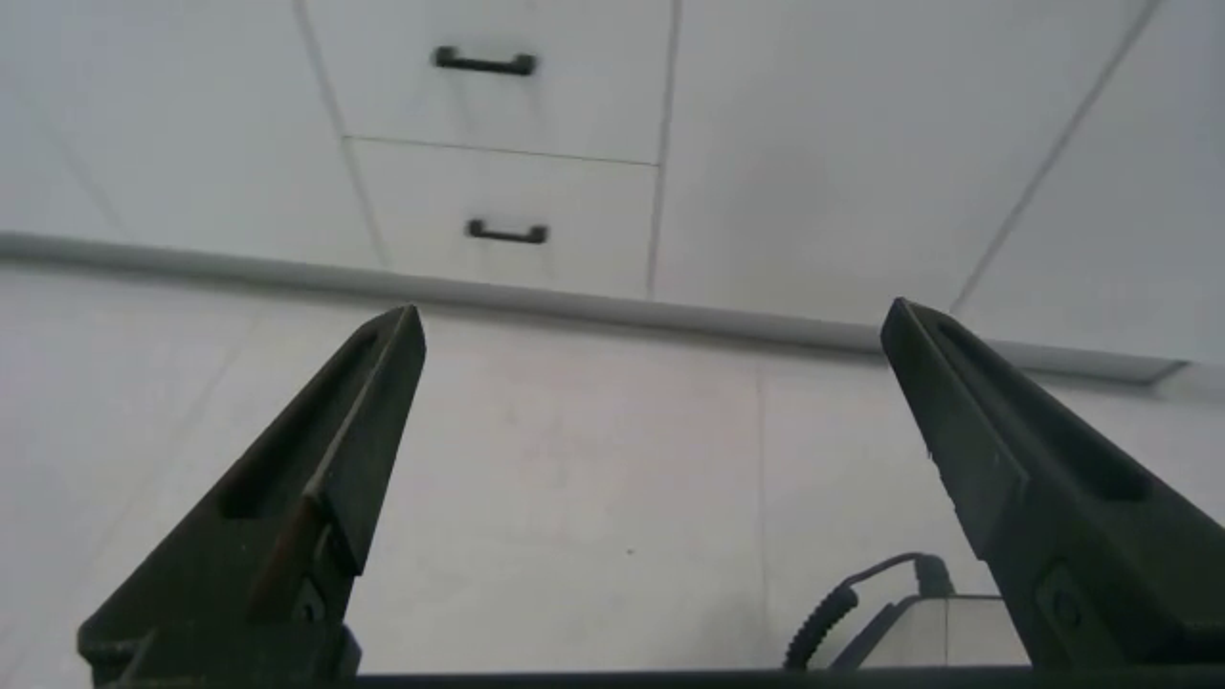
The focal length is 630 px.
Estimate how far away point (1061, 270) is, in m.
0.74
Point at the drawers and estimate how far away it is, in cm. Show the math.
Position in the image: (510, 192)
Edge pixels: (376, 206), (650, 232)
Size in pixels = √((650 - 376)² + (232 - 206)²) = 275 px
Real size ≈ 35.4 cm
Depth = focal length × real size / size in pixels = 630 × 35.4 / 275 = 81.1 cm
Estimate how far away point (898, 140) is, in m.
0.64
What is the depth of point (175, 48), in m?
0.67
